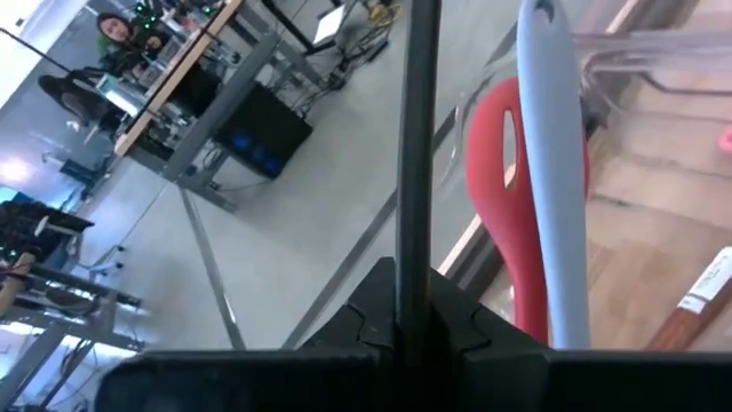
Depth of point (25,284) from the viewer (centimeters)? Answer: about 242.4 cm
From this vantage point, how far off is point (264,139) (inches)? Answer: about 92.8 in
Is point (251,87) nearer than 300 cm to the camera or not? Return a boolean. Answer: true
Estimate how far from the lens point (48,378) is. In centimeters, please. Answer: about 246.7 cm
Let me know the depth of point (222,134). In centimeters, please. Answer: about 221.7 cm
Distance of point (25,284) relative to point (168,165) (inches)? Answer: about 50.2 in
